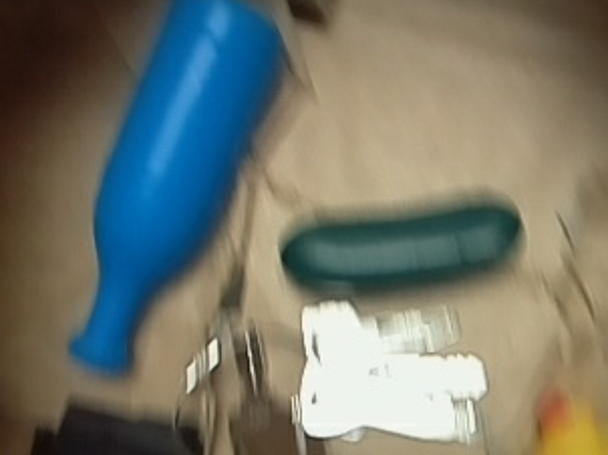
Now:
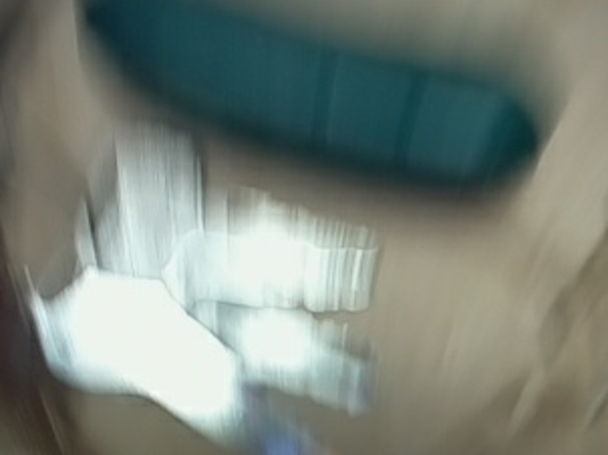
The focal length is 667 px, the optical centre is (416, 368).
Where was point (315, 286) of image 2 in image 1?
[435, 341]
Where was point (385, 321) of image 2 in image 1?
[476, 343]
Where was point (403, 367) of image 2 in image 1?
[494, 362]
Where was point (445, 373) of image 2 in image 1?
[516, 356]
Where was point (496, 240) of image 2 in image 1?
[513, 280]
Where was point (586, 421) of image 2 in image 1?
[597, 349]
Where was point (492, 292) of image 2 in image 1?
[522, 306]
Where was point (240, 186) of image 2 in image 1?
[379, 312]
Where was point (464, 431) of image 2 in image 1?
[538, 381]
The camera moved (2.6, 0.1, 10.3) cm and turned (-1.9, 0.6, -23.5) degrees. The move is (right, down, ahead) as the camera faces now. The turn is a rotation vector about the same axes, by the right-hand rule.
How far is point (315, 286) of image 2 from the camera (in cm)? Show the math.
In image 1: (435, 341)
Lens distortion: small
With the camera's turn undone = (435, 341) rotated by (1.9, -0.6, 23.5) degrees = (442, 328)
Parallax in x = 442 − 315 = 127 px
Pixels from centre = 442 − 416 = 26 px
Depth = (focal length × move right − pixels from centre × move ahead) ÷ parallax = (667 × 2.6 − 26 × 10.3) ÷ 127 = (1734.2 − 267.8) ÷ 127 = 1466.4 ÷ 127 = 11.5 cm
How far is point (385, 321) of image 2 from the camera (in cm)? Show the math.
In image 1: (476, 343)
Lens distortion: small
With the camera's turn undone = (476, 343) rotated by (1.9, -0.6, 23.5) degrees = (479, 346)
Parallax in x = 479 − 385 = 94 px
Pixels from centre = 479 − 416 = 63 px
Depth = (focal length × move right − pixels from centre × move ahead) ÷ parallax = (667 × 2.6 − 63 × 10.3) ÷ 94 = (1734.2 − 648.9) ÷ 94 = 1085.3 ÷ 94 = 11.5 cm
